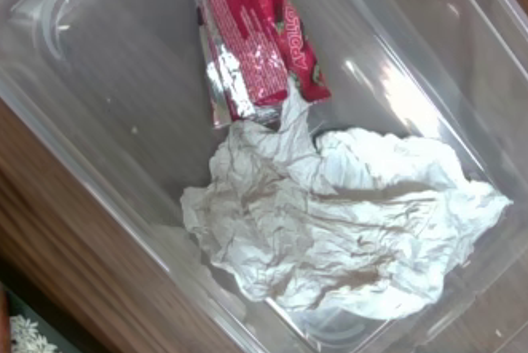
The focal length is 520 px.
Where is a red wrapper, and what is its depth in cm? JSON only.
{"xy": [256, 45], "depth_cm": 27.1}
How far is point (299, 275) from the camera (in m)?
0.293
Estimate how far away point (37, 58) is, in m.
0.291
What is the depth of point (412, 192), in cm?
30.5
